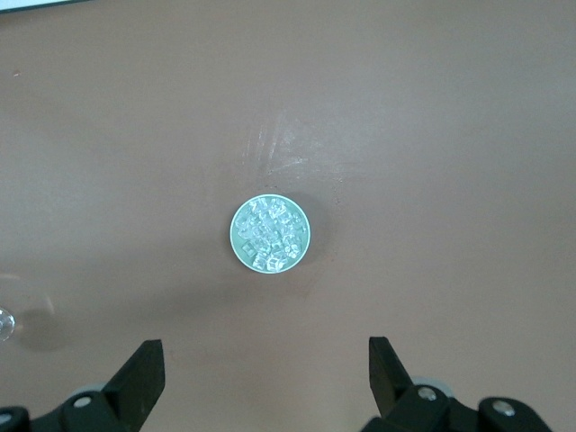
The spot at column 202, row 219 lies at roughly 632 millimeters from the camera.
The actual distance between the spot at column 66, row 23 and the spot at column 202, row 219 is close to 408 millimeters.
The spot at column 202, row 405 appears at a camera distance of 672 millimeters.
